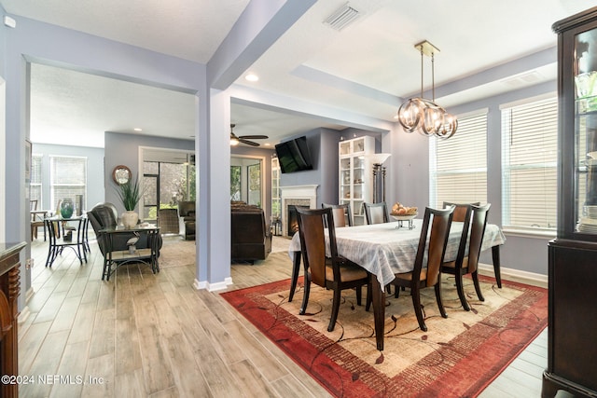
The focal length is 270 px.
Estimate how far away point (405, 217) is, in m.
2.953
